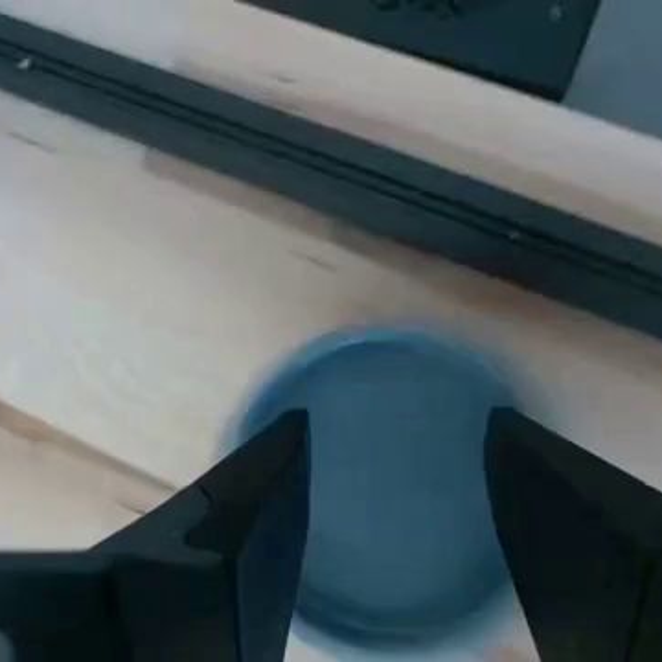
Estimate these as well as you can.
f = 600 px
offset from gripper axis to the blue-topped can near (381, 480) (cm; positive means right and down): -0.2, 1.7
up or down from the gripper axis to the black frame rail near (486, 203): up
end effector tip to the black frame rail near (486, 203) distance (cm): 7.1
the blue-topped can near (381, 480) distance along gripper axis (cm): 1.0
